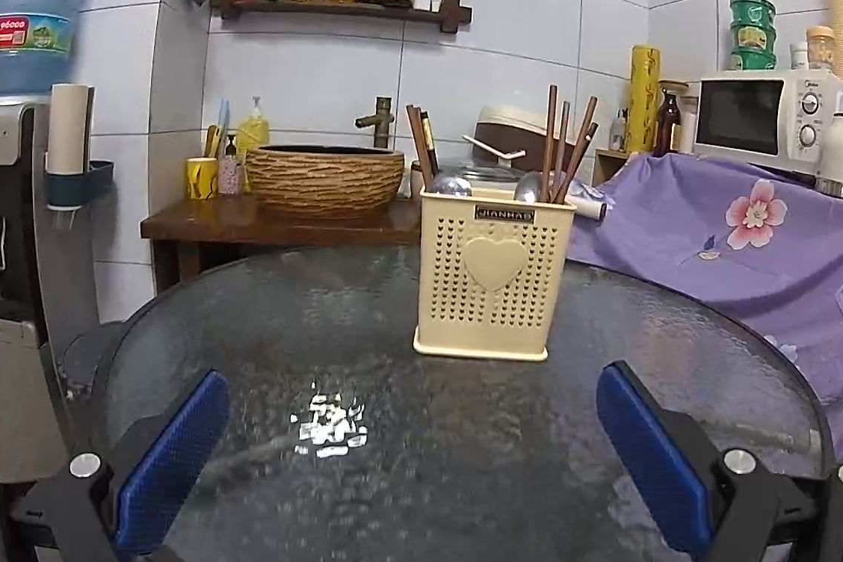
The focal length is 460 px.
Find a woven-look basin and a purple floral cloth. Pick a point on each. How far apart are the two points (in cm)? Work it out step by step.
Woven-look basin: pixel (288, 178), depth ≈ 93.7 cm
Purple floral cloth: pixel (716, 235), depth ≈ 87.2 cm
Difference in the image plane ≈ 95.3 cm
Depth difference = 93.7 − 87.2 = 6.5 cm
Distance = √(difference in the image plane² + depth difference²) = √(95.3² + 6.5²) = 95.5 cm
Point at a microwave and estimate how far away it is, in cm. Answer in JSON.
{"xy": [766, 117], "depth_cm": 84.0}
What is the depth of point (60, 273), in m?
0.749
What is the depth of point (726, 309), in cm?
71.1
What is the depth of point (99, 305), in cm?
93.6
